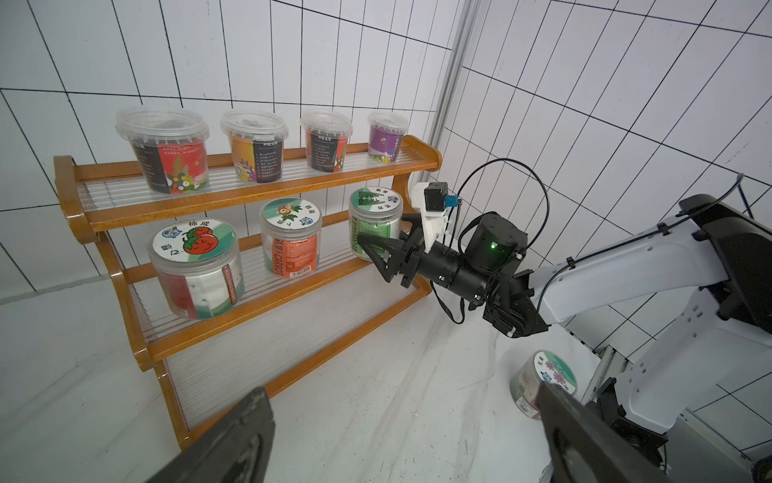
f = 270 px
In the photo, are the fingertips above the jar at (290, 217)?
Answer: no
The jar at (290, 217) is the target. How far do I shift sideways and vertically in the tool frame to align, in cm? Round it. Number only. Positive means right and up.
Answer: [-15, -5]
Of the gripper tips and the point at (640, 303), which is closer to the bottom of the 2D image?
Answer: the gripper tips
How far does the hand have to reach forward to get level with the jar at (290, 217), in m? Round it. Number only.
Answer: 0.28
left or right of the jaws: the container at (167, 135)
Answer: left
